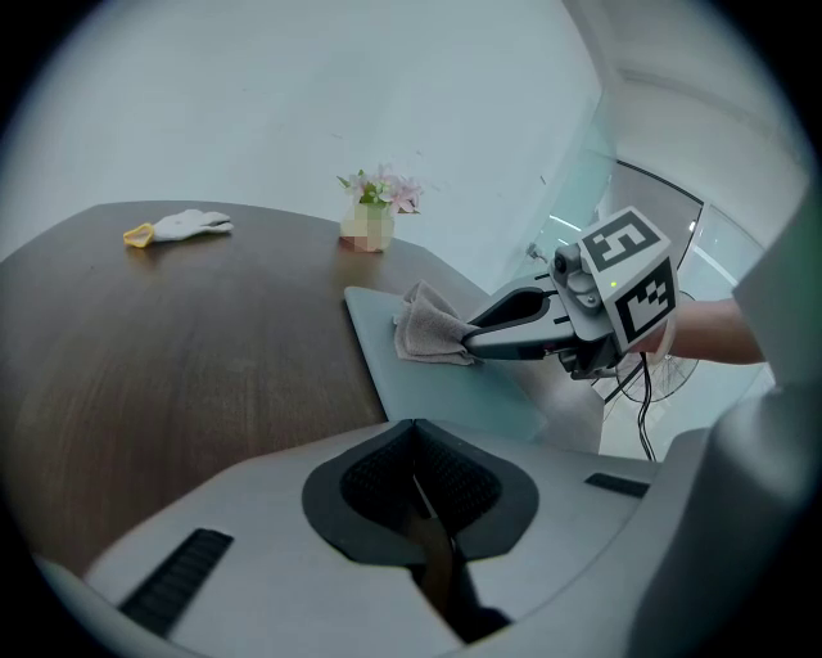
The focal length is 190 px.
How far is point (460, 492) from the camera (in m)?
0.069
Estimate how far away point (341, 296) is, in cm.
22.9
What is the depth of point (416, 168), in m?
0.582
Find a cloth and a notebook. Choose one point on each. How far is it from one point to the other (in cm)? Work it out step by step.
Cloth: at (430, 328), depth: about 17.4 cm
Notebook: at (443, 387), depth: about 15.8 cm
Difference in the image plane: about 5.1 cm
Depth difference = 17.4 - 15.8 = 1.6 cm
Total distance = sqrt(difference in the image plane^2 + depth difference^2) = sqrt(5.1^2 + 1.6^2) = 5.3 cm
